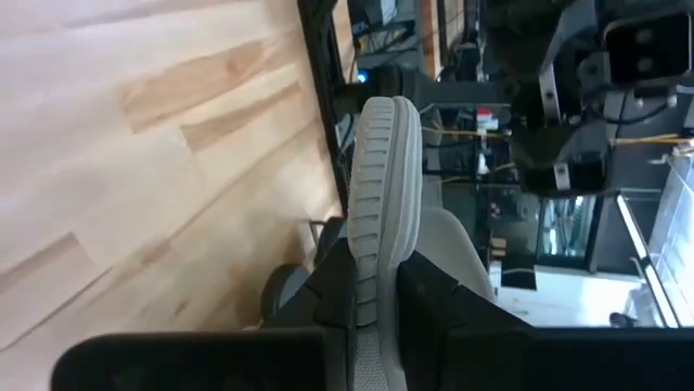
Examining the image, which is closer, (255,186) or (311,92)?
(255,186)

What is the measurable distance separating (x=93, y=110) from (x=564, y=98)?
1.150 ft

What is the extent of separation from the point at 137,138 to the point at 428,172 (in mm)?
4808

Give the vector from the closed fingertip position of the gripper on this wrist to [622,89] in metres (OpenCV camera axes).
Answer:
(0.178, -0.088, 0.127)

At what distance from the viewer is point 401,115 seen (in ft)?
0.353

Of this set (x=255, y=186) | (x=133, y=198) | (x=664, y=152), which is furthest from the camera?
(x=664, y=152)

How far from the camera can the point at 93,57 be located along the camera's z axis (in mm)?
271

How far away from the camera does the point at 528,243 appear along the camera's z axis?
4.686 meters

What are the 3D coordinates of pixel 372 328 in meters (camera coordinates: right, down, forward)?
(0.007, 0.033, 0.086)

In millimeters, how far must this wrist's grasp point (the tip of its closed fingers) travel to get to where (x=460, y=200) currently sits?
5019

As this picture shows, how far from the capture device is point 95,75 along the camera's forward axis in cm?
27.3

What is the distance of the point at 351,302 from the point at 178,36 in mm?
358

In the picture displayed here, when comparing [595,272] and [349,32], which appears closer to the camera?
[349,32]

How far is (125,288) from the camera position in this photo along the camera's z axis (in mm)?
303

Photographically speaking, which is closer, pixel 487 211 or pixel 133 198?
pixel 133 198

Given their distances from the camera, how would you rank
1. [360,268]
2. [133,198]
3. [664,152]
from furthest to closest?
[664,152] → [133,198] → [360,268]

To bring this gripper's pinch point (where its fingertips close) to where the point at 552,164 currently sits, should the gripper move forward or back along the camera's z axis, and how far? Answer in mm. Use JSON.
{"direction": "forward", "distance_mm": 91}

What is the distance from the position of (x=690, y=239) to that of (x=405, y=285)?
16.769 feet

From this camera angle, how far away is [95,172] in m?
0.276

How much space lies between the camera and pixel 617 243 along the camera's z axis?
4.486 metres

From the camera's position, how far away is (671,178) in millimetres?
4122

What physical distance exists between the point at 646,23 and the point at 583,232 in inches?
205.88

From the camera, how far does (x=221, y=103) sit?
1.298 ft

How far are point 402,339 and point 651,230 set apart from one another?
5.740 meters

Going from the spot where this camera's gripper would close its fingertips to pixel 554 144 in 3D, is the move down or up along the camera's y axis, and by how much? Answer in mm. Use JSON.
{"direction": "up", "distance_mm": 48}

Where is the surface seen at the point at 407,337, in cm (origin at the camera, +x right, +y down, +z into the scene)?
(1.4, 3.3, 8.0)

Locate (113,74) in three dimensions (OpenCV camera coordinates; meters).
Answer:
(-0.188, -0.096, 0.285)
